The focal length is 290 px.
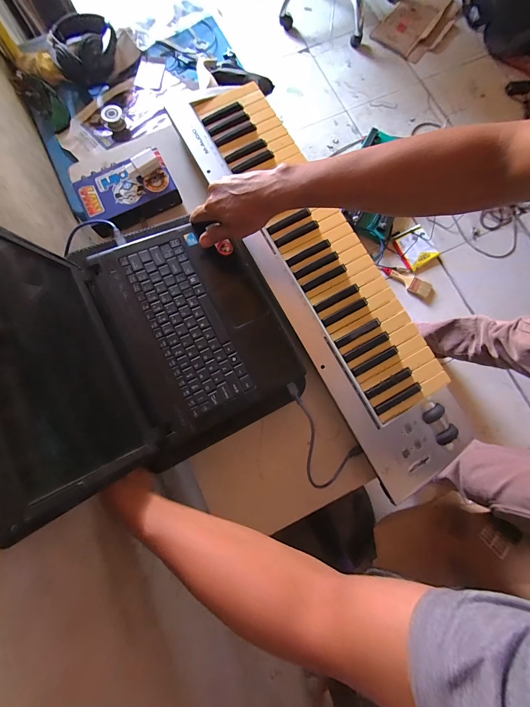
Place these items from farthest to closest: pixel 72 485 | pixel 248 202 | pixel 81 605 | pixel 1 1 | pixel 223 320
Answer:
pixel 1 1 > pixel 223 320 > pixel 248 202 > pixel 81 605 > pixel 72 485

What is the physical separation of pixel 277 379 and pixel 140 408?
0.19 meters

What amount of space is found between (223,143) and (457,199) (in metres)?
0.42

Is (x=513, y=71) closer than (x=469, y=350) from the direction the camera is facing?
No

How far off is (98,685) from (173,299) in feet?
1.27

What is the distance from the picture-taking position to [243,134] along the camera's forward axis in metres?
0.53

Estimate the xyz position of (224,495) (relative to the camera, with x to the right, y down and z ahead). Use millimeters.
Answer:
(-70, 236, 494)

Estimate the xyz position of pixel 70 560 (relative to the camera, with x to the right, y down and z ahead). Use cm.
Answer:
(-18.0, 19.0, 27.2)

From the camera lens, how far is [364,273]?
498 mm

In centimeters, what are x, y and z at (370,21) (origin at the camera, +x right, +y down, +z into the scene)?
(47.5, -150.8, 124.5)

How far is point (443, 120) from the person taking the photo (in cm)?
128.9

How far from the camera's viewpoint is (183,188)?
581 millimetres

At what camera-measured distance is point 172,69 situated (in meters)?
0.76

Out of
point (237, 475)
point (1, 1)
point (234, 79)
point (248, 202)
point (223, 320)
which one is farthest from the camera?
point (1, 1)

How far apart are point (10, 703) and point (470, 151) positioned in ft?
1.83

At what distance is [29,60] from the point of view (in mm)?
717

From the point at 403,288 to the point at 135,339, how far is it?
1.10m

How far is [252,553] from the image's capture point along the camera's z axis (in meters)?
0.29

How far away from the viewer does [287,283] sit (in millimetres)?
483

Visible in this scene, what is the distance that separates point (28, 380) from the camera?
326 mm

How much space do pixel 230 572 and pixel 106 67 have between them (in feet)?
3.81

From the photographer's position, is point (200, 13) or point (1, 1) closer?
point (200, 13)

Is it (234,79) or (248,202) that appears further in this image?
(234,79)
